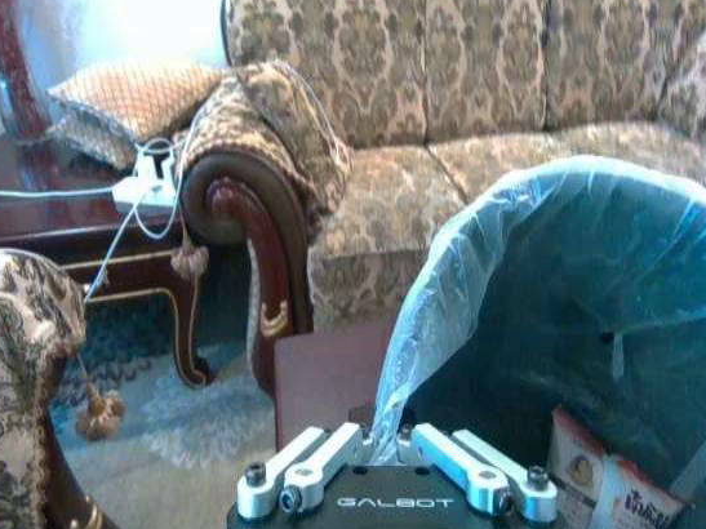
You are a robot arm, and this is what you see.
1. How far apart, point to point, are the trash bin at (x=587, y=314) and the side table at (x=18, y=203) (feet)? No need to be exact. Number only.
5
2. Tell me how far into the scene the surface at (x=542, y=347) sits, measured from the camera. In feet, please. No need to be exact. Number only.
1
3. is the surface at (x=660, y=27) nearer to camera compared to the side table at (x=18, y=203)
no
